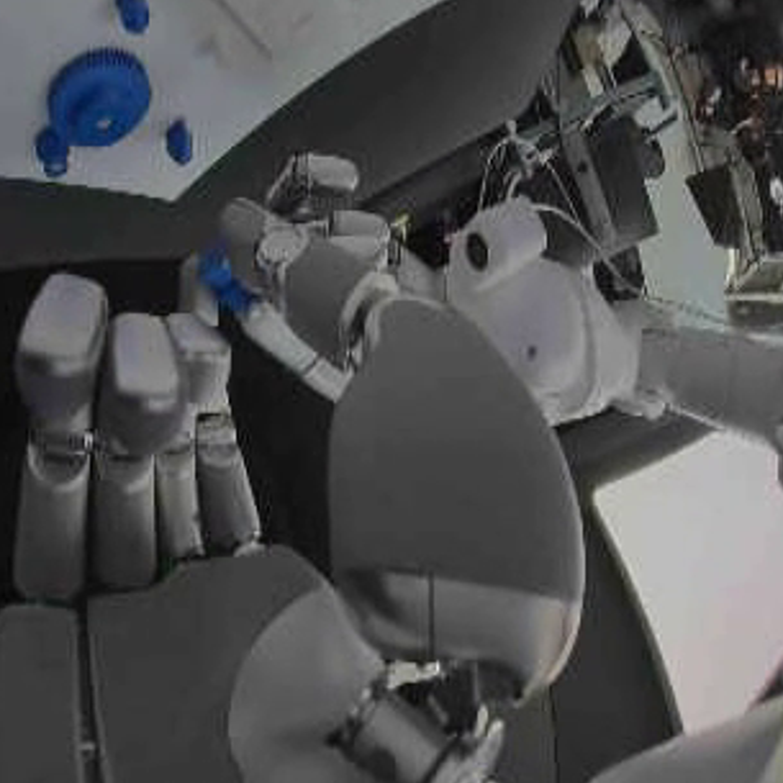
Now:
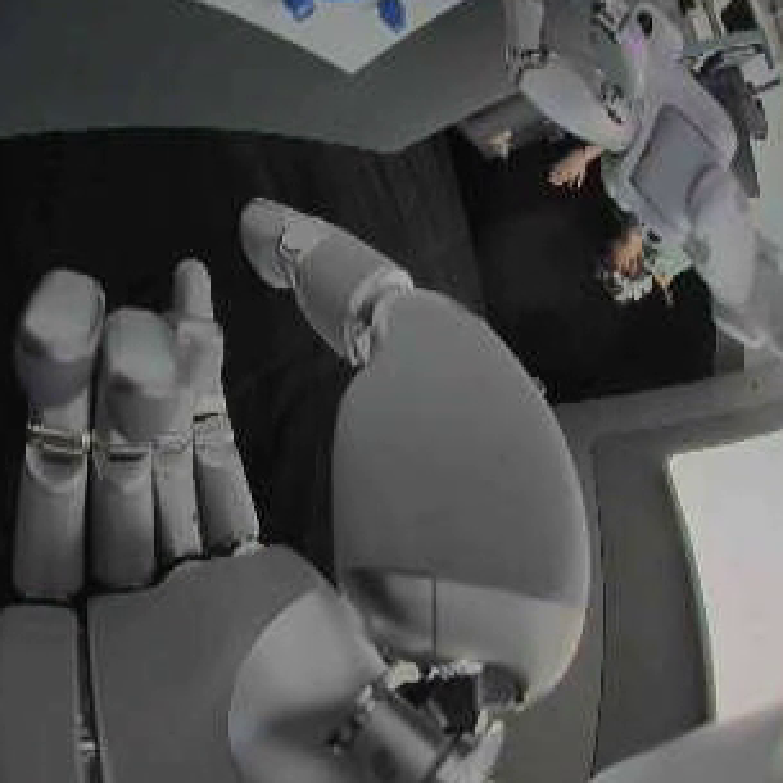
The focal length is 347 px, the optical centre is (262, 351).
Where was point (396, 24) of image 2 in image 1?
[182, 158]
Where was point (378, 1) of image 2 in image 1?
[164, 133]
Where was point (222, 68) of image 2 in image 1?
[14, 220]
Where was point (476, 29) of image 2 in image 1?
[308, 136]
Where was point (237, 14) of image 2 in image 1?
[1, 176]
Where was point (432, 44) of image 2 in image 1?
[259, 159]
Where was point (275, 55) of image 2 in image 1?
[70, 200]
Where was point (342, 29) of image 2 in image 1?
[133, 166]
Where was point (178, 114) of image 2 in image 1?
out of view
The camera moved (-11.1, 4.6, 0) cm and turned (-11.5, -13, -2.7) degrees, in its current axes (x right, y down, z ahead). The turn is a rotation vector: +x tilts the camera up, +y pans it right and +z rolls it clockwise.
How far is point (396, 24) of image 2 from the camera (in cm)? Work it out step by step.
In image 1: (182, 158)
Lens distortion: too large to triangulate
Depth by eye ≈ 21.5 cm
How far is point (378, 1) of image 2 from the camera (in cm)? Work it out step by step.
In image 1: (164, 133)
Lens distortion: too large to triangulate
Depth by eye ≈ 21.7 cm
